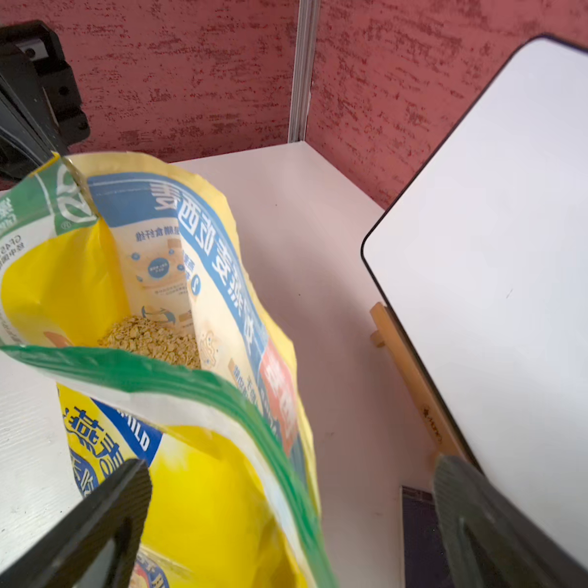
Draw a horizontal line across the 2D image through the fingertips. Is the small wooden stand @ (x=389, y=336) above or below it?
above
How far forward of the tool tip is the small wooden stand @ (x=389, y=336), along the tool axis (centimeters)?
27.5 centimeters
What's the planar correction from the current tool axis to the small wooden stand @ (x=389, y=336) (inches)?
right: 4.8 inches; down: 5.5 inches
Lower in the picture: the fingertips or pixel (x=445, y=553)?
pixel (x=445, y=553)
